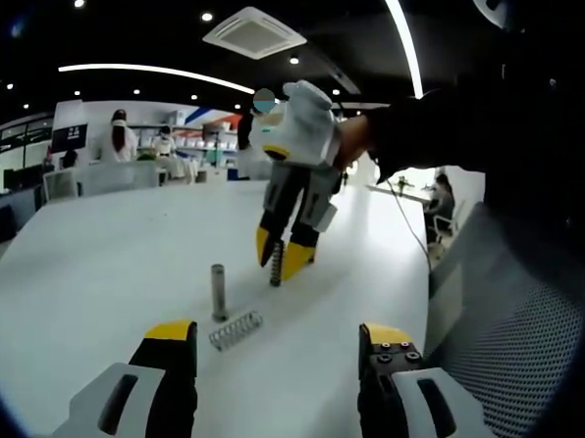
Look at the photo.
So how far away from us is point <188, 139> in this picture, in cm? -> ~395.3 cm.
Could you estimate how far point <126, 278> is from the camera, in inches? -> ~7.8 in.
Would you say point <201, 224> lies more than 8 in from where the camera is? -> Yes.
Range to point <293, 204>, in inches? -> ~9.7 in.
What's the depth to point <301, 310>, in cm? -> ~21.0 cm.
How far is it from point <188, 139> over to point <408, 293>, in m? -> ~4.812 m.
